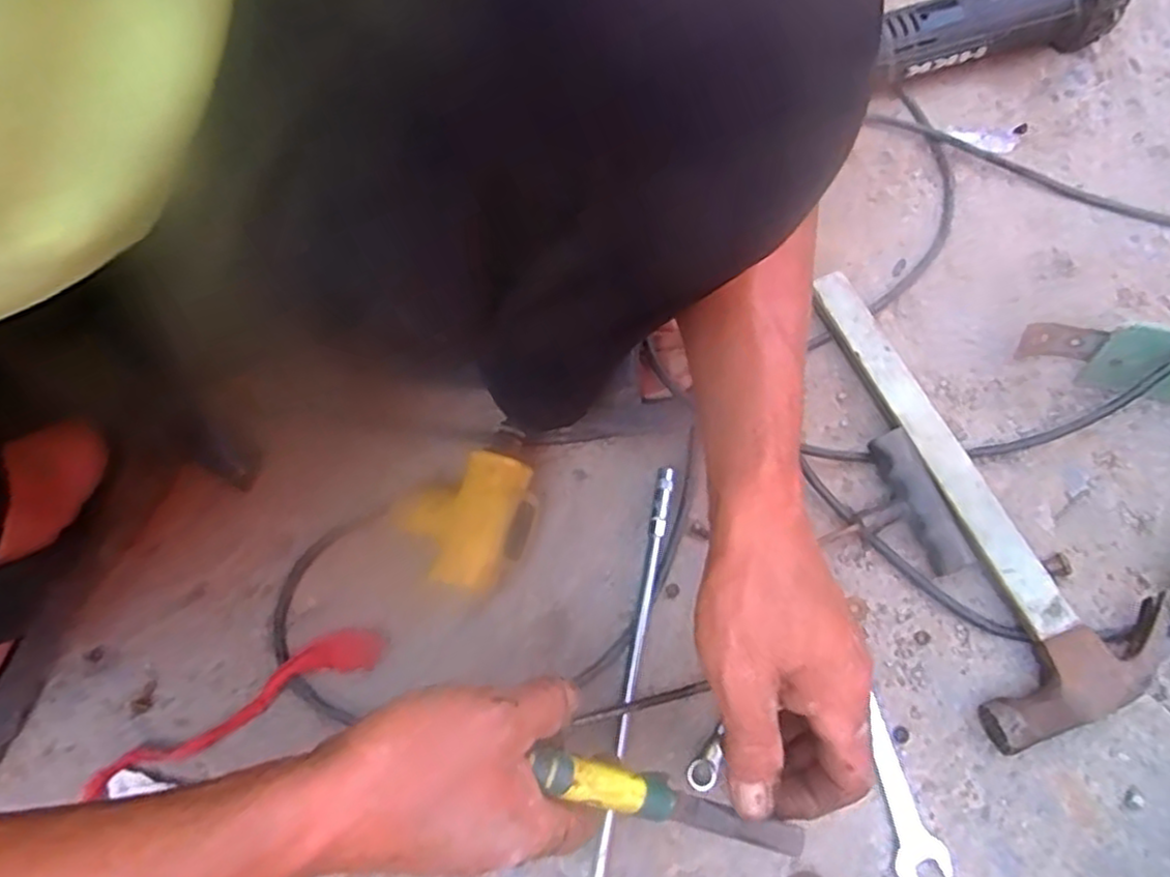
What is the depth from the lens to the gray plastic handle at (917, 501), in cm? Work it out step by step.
Edge pixels: (882, 435), (959, 570)
Physical size across the view ~ 10.0 cm
Apparent size = sqrt((959 - 882)**2 + (570 - 435)**2) = 155 px
Focal length ~ 750 px
Distance = focal length * physical size / apparent size = 750 * 10.0 / 155 = 48.4 cm
